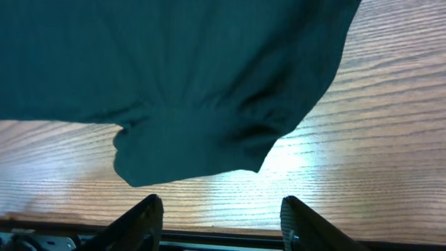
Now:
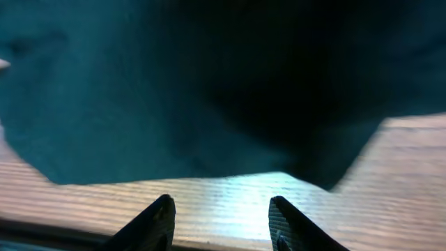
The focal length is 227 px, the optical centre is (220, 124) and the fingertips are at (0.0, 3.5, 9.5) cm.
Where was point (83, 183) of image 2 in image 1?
[149, 184]
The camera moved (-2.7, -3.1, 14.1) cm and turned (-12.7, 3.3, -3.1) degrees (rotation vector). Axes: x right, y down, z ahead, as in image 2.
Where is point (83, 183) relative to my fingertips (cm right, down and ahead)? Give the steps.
In image 1: (149, 184)
Lens distortion: small
Corrected for the turn = (149, 184) rotated by (12.7, -3.3, 3.1) degrees = (135, 129)
Parallax in y = 129 - 183 = -54 px
Pixels from centre = 129 - 124 = 5 px
Depth = (focal length · move down - pixels from centre · move ahead) / parallax = (227 · (-3.1) - 5 · 14.1) / (-54) = (-703.7 - 70.5) / (-54) = -774.2 / (-54) = 14.3 cm
Right of the camera = (x - centre x) · depth / focal length = (83 - 220) · 14.3 / 227 = -8.6 cm
Down from the camera = (y - centre y) · depth / focal length = (183 - 124) · 14.3 / 227 = 3.7 cm
From the fingertips = (right, down, depth) - fingertips = (-8.6, 3.7, 14.3) - (0.0, 3.5, 9.5) = (-8.6, 0.2, 4.8) cm
Between the fingers? no
